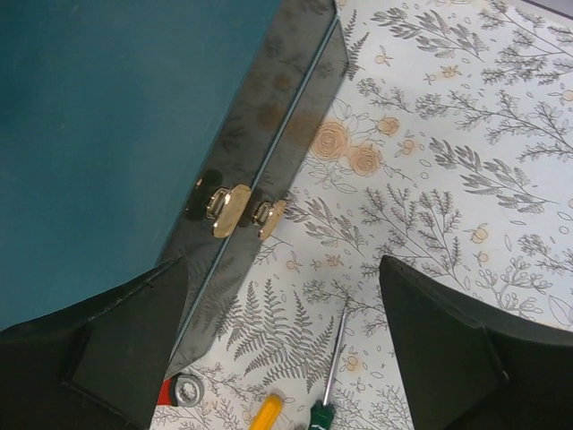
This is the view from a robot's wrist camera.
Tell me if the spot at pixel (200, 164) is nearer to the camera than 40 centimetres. Yes
